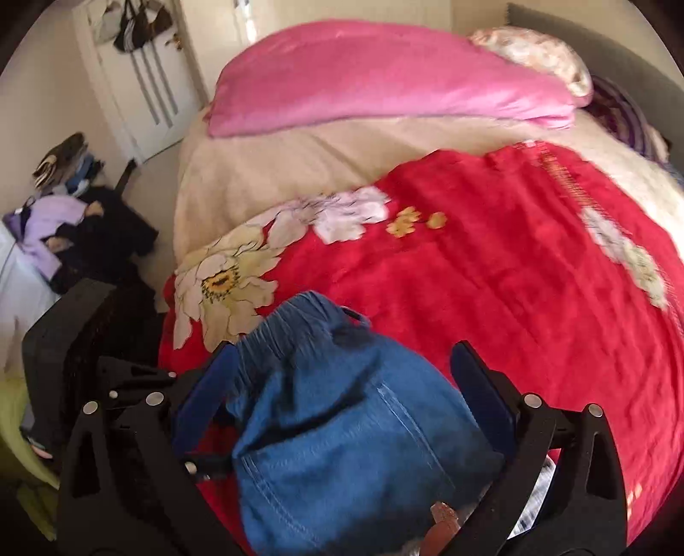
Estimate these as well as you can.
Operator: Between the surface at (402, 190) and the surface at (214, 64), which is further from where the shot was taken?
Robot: surface at (214, 64)
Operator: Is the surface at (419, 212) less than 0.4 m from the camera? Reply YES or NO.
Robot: YES
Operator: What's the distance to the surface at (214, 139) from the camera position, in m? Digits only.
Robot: 0.492
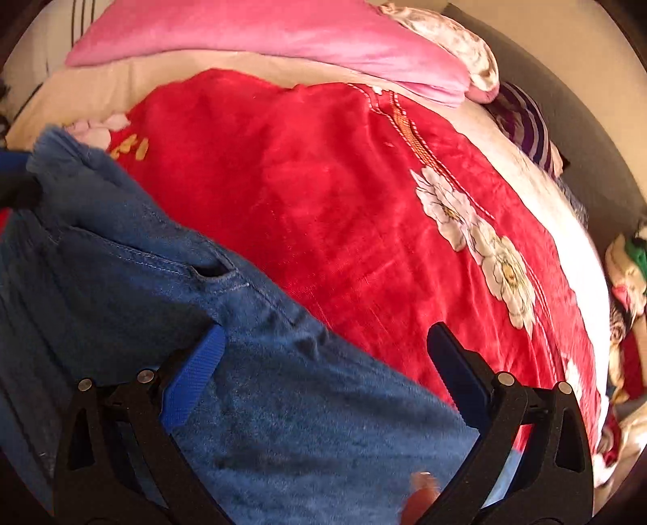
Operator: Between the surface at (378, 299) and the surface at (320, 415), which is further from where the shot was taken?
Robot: surface at (378, 299)
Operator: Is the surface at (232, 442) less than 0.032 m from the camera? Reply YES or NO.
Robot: NO
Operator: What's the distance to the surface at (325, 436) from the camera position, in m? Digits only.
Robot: 0.085
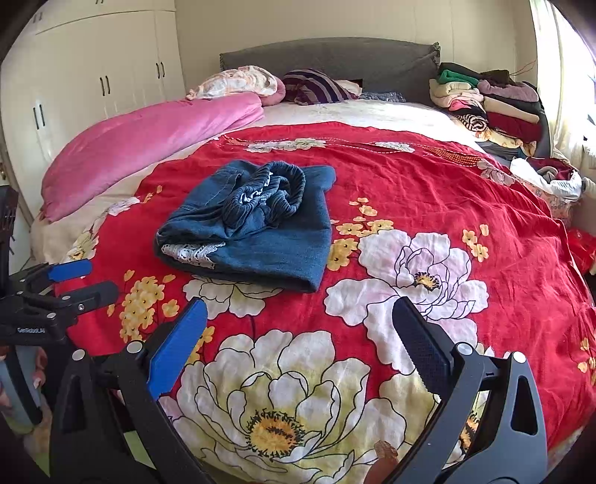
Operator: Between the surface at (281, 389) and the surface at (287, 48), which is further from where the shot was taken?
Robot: surface at (287, 48)
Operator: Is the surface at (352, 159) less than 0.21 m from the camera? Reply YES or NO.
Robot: NO
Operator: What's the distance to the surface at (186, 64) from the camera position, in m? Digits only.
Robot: 2.022
